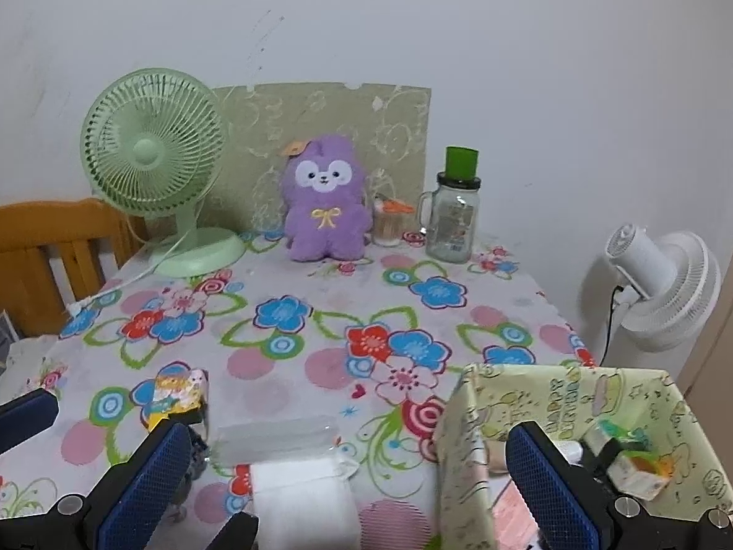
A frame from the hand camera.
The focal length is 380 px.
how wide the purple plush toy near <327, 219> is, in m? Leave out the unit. 0.132
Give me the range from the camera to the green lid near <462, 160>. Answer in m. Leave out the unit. 0.542
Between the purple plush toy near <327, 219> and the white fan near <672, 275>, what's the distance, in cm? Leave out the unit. 71.6
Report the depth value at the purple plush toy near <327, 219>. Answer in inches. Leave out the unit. 23.2
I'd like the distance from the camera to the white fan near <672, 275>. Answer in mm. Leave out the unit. 584
